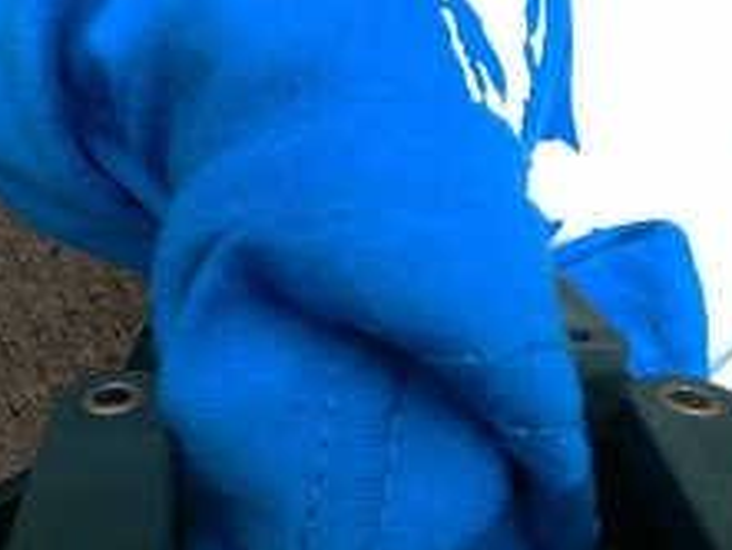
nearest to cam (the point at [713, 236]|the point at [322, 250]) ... point at [322, 250]
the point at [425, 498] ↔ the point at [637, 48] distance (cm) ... 34.6
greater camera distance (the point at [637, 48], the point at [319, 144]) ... point at [637, 48]
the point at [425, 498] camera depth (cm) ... 6.7
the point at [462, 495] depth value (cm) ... 6.8
